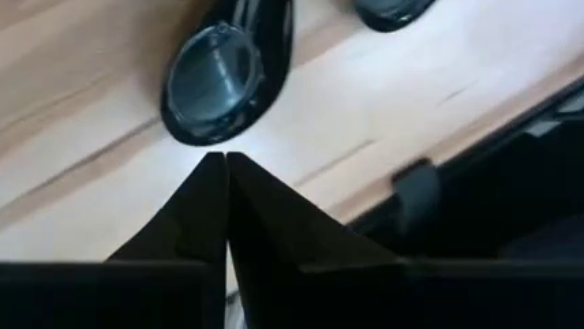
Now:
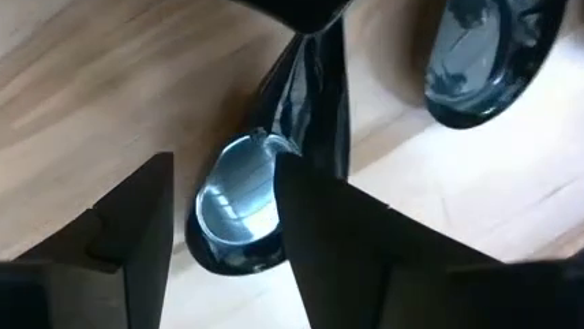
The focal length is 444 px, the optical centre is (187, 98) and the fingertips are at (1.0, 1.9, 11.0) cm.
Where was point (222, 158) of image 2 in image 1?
[190, 46]
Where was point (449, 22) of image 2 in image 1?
out of view
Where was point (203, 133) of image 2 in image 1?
[176, 21]
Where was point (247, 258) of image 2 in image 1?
[207, 131]
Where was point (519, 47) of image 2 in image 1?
out of view
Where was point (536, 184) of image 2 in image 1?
[437, 89]
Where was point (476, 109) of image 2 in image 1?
[397, 16]
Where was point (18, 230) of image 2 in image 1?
[25, 96]
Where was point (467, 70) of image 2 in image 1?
out of view
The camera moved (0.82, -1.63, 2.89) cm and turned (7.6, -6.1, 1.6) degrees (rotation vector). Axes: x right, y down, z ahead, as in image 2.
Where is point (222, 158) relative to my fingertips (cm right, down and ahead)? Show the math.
Same point in image 1: (190, 46)
Lens distortion: small
Corrected for the turn = (190, 46) rotated by (-7.6, 6.1, -1.6) degrees = (237, 104)
Disparity in y = 104 - 158 = -54 px
Pixels from centre = 104 - 98 = 6 px
Depth = (focal length * move down - pixels from centre * move ahead) / disparity = (444 * (-1.63) - 6 * 2.89) / (-54) = (-723.72 - 17.34) / (-54) = -741.06 / (-54) = 13.7 cm
Right of the camera = (x - centre x) * depth / focal length = (222 - 187) * 13.7 / 444 = 1.1 cm
Down from the camera = (y - centre y) * depth / focal length = (158 - 98) * 13.7 / 444 = 1.9 cm
Offset = (right, down, depth) - fingertips = (1.1, 1.9, 13.7) - (1.0, 1.9, 11.0) = (0.1, 0.0, 2.7) cm
Is that point where the fingertips would close? no
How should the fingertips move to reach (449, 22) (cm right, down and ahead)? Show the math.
Same point in image 1: out of view, so can't triangulate
Depth by eye: about 12.5 cm
Right of the camera = (x - centre x) * depth / focal length = (449 - 187) * 12.5 / 444 = 7.4 cm
Down from the camera = (y - centre y) * depth / focal length = (22 - 98) * 12.5 / 444 = -2.1 cm
Offset = (right, down, depth) - fingertips = (7.4, -2.1, 12.5) - (1.0, 1.9, 11.0) = (6.4, -4.0, 1.5) cm
Is that point where the fingertips would close? no
